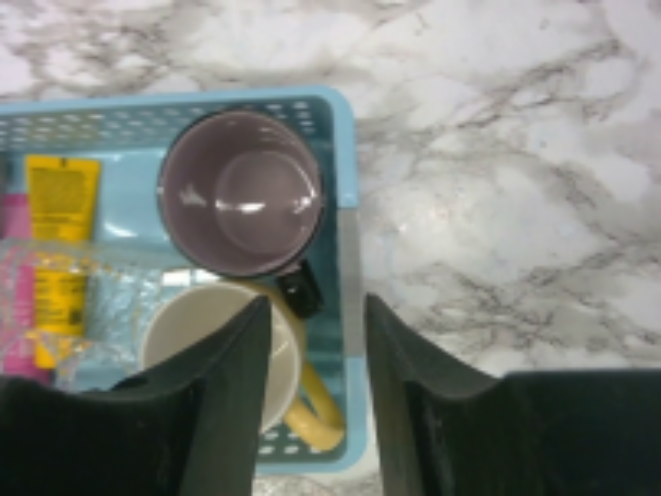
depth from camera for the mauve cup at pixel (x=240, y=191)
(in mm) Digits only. 258
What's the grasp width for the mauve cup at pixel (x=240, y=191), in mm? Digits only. 88
